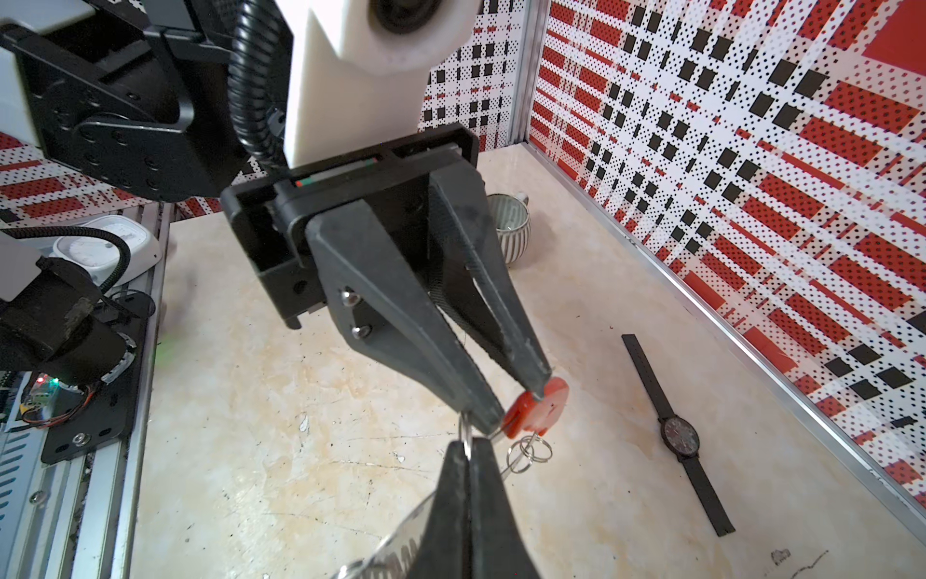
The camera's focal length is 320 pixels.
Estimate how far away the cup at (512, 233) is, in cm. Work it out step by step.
Actual size ≈ 10.1 cm
Opposite edges: (507, 194), (516, 259)
Size in pixels = √((516 − 507)² + (259 − 194)²) = 66 px
Depth = focal length × actual size ÷ size in pixels = 320 × 10.1 ÷ 66 = 49.0 cm
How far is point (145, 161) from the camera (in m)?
0.160
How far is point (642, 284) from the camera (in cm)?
52.2
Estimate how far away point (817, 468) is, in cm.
36.8
